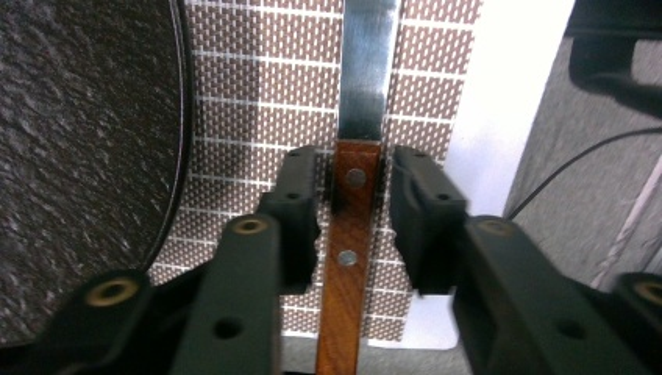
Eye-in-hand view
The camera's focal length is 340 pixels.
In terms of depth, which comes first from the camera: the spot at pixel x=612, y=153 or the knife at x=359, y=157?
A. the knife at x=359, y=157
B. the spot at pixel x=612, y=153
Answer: A
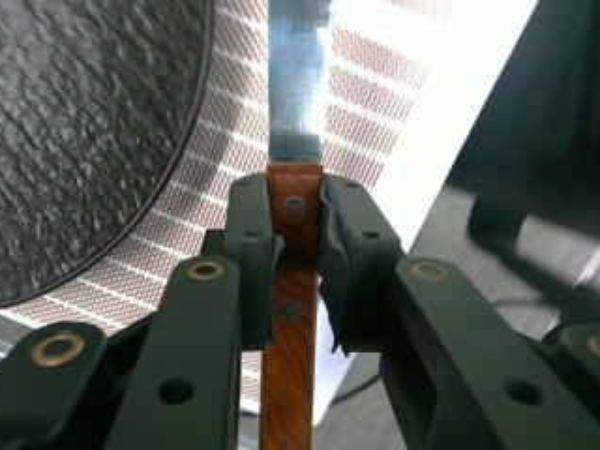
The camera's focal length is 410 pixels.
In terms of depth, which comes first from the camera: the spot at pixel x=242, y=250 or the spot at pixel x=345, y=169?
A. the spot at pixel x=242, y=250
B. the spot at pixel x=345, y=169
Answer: A
